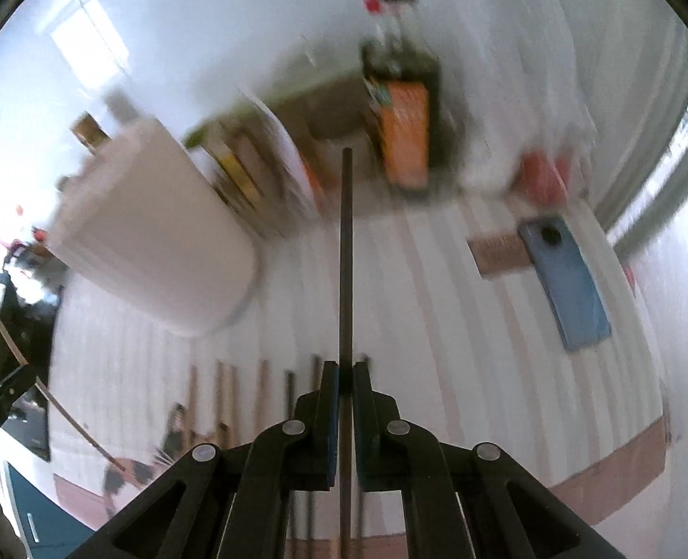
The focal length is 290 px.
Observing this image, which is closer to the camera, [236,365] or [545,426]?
[545,426]

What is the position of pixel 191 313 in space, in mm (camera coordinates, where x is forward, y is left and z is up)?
(257, 151, -32)

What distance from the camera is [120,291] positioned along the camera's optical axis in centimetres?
20.1

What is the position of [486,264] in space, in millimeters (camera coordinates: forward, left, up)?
(265, -143, 16)

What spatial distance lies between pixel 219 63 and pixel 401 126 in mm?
232

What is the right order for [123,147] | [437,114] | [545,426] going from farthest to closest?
1. [437,114]
2. [545,426]
3. [123,147]

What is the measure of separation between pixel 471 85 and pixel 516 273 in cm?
18.7

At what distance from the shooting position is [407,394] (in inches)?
9.02

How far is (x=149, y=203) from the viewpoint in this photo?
17.0 cm

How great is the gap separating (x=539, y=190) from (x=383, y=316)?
228 millimetres

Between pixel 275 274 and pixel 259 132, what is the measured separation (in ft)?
0.515

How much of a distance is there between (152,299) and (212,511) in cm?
23.1

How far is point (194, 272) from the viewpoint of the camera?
231mm

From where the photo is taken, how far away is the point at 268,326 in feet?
0.919

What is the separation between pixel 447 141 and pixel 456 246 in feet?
0.366

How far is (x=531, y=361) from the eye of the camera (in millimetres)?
218

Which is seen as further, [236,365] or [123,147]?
[236,365]

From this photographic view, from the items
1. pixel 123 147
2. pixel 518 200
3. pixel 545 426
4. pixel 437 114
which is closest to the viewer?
pixel 123 147

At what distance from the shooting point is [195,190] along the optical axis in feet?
0.696

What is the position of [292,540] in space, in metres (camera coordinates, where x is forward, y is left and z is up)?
(0.181, 0.048, -0.237)

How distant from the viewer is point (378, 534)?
0.176 m

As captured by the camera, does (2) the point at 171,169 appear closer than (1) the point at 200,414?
Yes

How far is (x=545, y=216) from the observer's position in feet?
0.894
